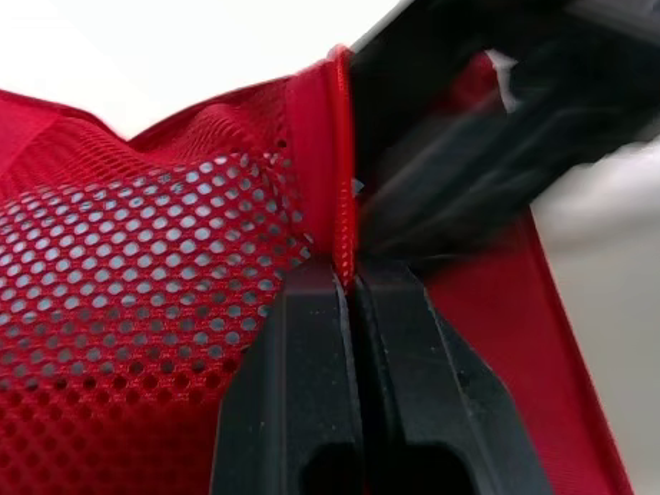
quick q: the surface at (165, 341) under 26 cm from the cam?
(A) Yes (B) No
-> (A) Yes
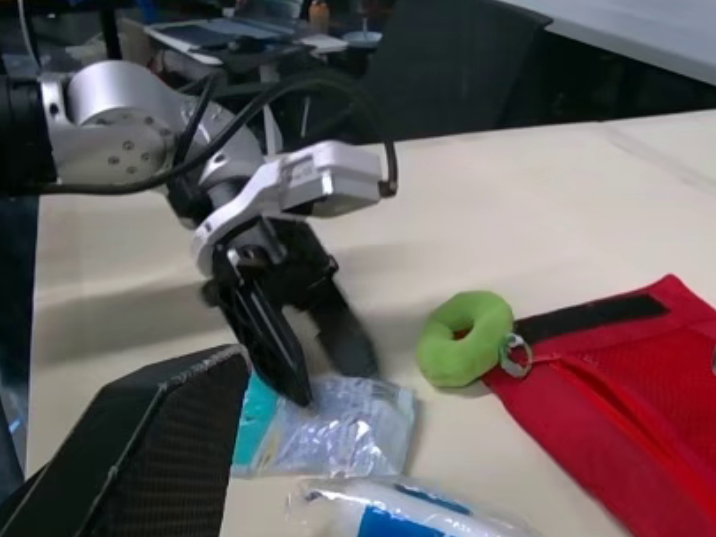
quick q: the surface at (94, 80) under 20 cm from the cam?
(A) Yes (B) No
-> (B) No
